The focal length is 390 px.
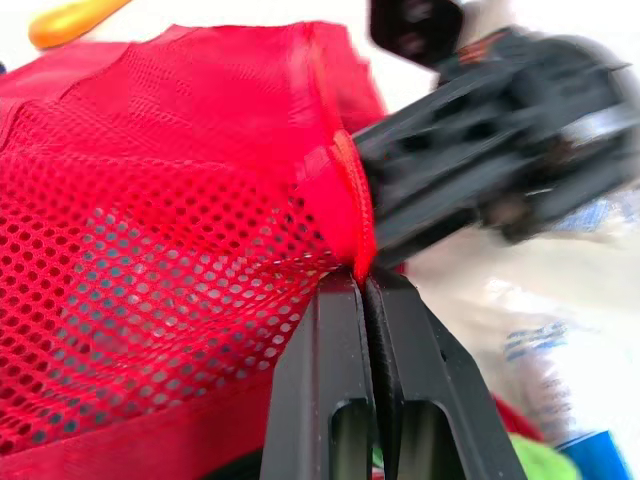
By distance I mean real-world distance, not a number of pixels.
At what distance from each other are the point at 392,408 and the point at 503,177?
68 millimetres

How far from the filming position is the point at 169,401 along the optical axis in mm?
95

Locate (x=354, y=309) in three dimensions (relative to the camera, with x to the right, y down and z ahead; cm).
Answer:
(0.6, 1.3, 7.2)

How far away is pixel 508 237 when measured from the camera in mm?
129

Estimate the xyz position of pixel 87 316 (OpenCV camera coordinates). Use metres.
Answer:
(-0.066, 0.021, 0.109)

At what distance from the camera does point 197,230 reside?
0.119 metres

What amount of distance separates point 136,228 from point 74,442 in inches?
2.32

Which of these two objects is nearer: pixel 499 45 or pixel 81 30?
pixel 499 45

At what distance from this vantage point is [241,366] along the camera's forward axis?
10.0cm

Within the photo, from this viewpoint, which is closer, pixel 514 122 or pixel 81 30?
pixel 514 122

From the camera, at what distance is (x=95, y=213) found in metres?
0.124

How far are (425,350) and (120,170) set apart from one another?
0.114m

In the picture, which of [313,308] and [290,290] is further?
[290,290]

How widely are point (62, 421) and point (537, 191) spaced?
13.4 centimetres

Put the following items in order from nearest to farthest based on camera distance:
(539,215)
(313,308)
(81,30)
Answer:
(313,308) < (539,215) < (81,30)

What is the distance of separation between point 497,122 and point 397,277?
0.053 meters

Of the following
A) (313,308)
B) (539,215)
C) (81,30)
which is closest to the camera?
(313,308)

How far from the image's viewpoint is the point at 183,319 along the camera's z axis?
107mm

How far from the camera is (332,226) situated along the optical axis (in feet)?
0.320

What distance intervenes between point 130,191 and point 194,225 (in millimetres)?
26

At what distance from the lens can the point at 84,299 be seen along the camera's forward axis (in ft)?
0.364

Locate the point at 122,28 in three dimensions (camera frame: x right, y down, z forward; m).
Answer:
(-0.206, -0.219, 0.400)

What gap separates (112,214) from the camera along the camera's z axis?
0.123 metres
